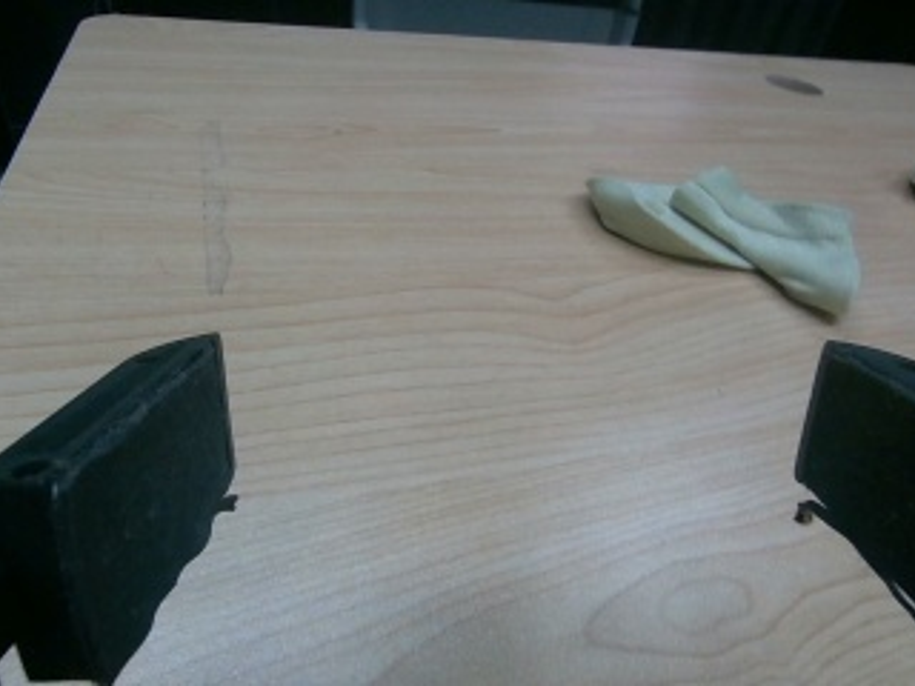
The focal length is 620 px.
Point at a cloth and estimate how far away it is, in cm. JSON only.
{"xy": [704, 221], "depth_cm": 28.5}
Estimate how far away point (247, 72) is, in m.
0.386
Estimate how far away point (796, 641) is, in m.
0.142
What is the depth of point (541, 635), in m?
0.136
